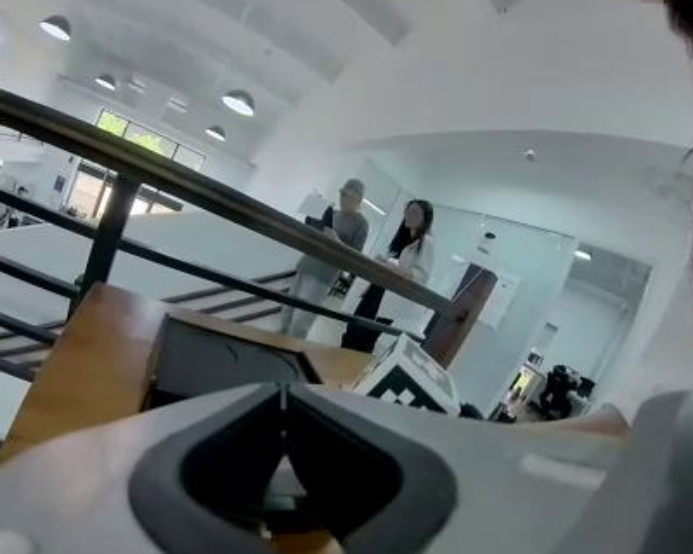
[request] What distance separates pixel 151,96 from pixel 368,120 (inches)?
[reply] Roughly 192.7 in.
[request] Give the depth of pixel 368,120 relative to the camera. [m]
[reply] Roughly 2.574 m.
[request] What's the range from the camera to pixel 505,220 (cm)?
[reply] Roughly 316.8 cm.
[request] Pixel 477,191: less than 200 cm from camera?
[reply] Nope.
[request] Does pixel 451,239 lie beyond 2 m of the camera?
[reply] Yep.
